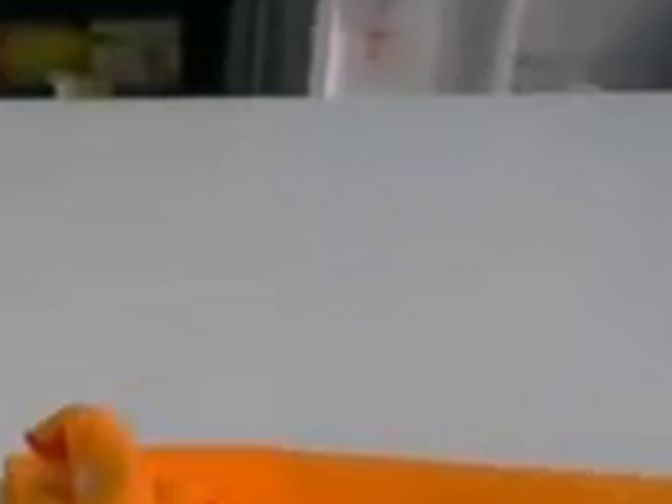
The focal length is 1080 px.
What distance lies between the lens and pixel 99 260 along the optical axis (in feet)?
1.409

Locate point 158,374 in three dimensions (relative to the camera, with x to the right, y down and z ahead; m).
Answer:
(-0.059, 0.041, 0.356)

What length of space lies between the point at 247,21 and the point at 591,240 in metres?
1.352

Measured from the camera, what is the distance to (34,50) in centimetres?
174.4

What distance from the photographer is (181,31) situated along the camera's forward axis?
70.98 inches

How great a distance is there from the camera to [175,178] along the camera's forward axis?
0.513 m

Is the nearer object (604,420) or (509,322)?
(604,420)

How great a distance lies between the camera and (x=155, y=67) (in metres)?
1.788

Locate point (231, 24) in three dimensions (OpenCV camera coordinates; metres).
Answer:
(-0.178, -0.369, 1.805)

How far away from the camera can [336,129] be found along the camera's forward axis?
590 millimetres

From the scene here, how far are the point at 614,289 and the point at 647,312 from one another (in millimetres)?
19

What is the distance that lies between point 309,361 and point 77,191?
174mm

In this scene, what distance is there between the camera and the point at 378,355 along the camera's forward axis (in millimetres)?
383

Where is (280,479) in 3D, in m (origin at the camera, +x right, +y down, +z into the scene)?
(-0.016, 0.062, 0.297)

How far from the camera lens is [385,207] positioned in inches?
19.79

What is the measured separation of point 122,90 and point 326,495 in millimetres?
1552

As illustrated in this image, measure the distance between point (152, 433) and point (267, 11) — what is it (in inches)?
57.97

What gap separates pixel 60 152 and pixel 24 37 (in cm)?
130.2

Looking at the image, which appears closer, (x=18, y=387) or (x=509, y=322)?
(x=18, y=387)

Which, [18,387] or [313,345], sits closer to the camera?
[18,387]

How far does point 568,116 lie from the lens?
0.636 meters
